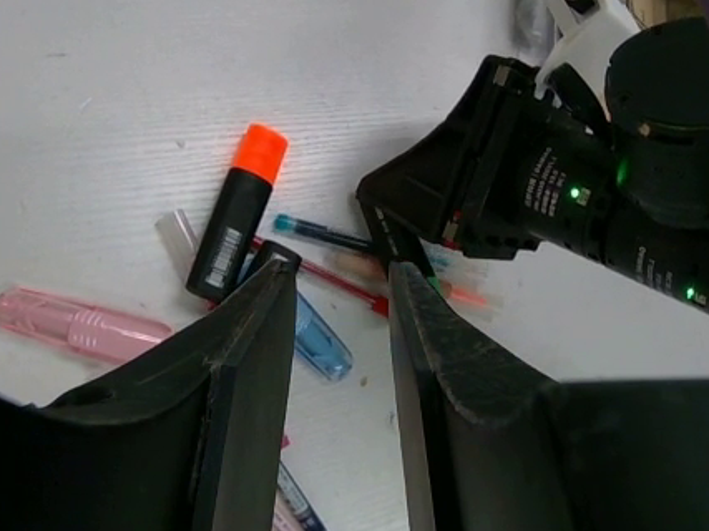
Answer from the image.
Should the end effector go left or right so it's aligned with the orange-capped marker at (244, 196)? Answer: Left.
Approach-axis distance from fingertips to the orange-capped marker at (244, 196), please. [mm] No need to be exact. Answer: 145mm.
